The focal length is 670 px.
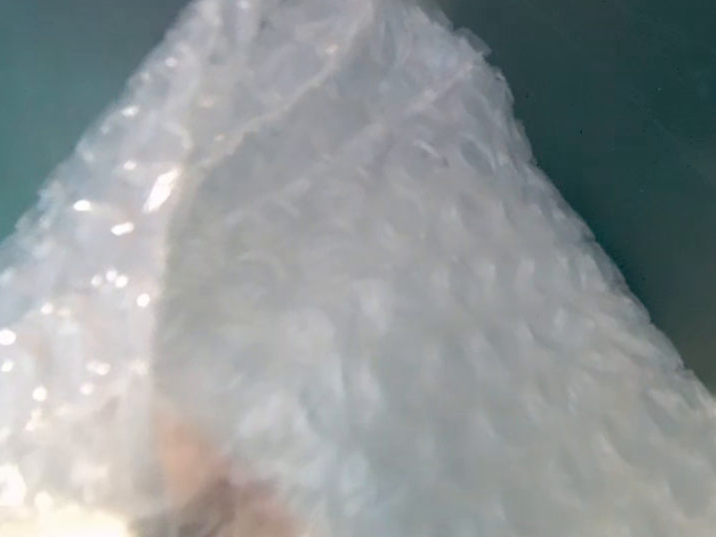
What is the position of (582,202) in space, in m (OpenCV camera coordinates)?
(0.047, -0.013, 0.134)

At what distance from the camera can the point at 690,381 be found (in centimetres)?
13.3

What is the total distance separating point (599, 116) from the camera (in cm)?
12.4

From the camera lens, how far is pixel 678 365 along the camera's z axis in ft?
0.437

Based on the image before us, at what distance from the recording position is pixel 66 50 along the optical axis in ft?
0.703

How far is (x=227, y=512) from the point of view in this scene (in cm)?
8.9

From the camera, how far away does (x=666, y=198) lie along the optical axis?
0.403 ft

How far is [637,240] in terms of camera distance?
130 millimetres

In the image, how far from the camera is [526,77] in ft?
0.428

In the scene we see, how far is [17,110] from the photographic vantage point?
243 millimetres
